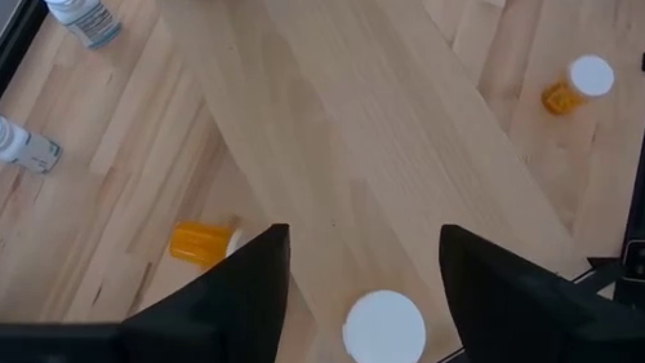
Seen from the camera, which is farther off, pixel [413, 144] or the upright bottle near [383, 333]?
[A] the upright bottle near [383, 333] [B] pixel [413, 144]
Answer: B
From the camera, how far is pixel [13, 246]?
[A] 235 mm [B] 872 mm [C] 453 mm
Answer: C
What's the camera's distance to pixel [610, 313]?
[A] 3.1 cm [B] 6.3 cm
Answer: B
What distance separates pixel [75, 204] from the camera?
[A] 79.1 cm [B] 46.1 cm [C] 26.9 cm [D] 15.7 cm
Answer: B
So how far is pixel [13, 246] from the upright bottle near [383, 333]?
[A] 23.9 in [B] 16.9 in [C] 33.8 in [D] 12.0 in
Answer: B
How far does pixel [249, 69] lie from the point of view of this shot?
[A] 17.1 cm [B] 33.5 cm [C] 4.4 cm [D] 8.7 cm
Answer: B
